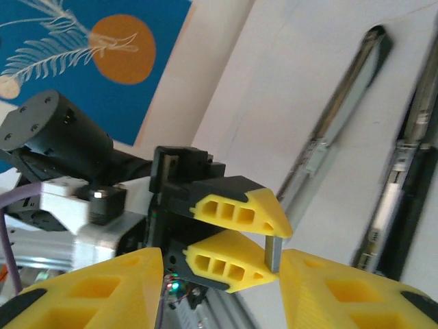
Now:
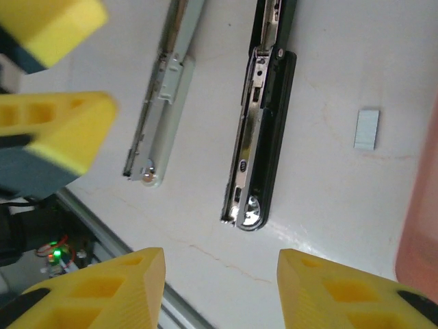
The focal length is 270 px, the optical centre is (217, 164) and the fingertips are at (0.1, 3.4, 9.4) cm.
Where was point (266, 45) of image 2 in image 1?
[411, 139]
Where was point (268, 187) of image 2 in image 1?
[399, 262]
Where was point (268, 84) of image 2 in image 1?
[411, 170]
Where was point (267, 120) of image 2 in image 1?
[405, 200]
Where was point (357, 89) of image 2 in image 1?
out of view
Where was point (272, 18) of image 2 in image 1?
[417, 120]
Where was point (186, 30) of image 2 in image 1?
[337, 123]
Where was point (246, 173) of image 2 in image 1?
[377, 243]
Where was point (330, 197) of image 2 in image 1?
out of view
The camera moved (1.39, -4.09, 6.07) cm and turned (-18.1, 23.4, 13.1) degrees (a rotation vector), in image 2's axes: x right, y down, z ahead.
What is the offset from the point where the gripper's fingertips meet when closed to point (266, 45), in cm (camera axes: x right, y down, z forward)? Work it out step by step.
Match in image 1: (411, 139)
Lens distortion: small
Corrected for the turn = (411, 139) rotated by (18.1, -23.4, -13.1) degrees = (268, 30)
Disparity in y = 30 - 45 = -15 px
Pixels from centre = 30 - 164 = -134 px
Depth = (focal length * move down - pixels from centre * move ahead) / disparity = (270 * (-4.09) - (-134) * 6.07) / (-15) = (-1104.3 - (-813.38)) / (-15) = -290.92 / (-15) = 19.4 cm
Right of the camera = (x - centre x) * depth / focal length = (266 - 217) * 19.4 / 270 = 3.5 cm
Down from the camera = (y - centre y) * depth / focal length = (45 - 164) * 19.4 / 270 = -8.6 cm
From the fingertips = (right, down, depth) - fingertips = (3.5, -8.6, 19.4) - (0.1, 3.4, 9.4) = (3.4, -12.0, 10.0) cm
Between the fingers? no
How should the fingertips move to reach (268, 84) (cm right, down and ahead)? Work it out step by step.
Match in image 1: (411, 170)
Lens distortion: small
Corrected for the turn = (411, 170) rotated by (18.1, -23.4, -13.1) degrees = (270, 60)
Disparity in y = 60 - 84 = -24 px
Pixels from centre = 60 - 164 = -104 px
Depth = (focal length * move down - pixels from centre * move ahead) / disparity = (270 * (-4.09) - (-104) * 6.07) / (-24) = (-1104.3 - (-631.28)) / (-24) = -473.02 / (-24) = 19.7 cm
Right of the camera = (x - centre x) * depth / focal length = (268 - 217) * 19.7 / 270 = 3.7 cm
Down from the camera = (y - centre y) * depth / focal length = (84 - 164) * 19.7 / 270 = -5.8 cm
From the fingertips = (right, down, depth) - fingertips = (3.7, -5.8, 19.7) - (0.1, 3.4, 9.4) = (3.6, -9.2, 10.3) cm
Between the fingers? no
